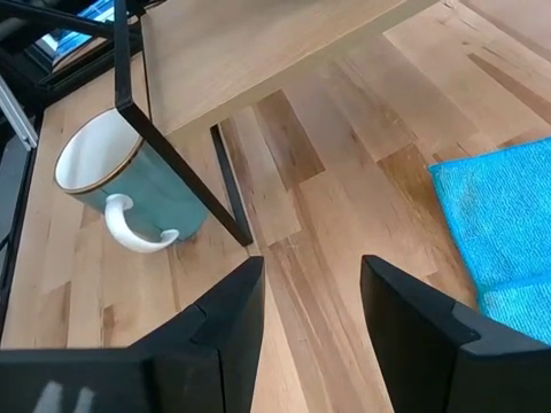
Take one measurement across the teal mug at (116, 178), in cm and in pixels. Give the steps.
Real size ≈ 13.4 cm
Edges: (75, 135), (175, 240)
Size in the image = √((175 - 75)² + (240 - 135)²) = 145 px
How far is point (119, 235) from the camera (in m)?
0.291
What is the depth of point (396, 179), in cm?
32.9
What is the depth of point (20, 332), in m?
0.405
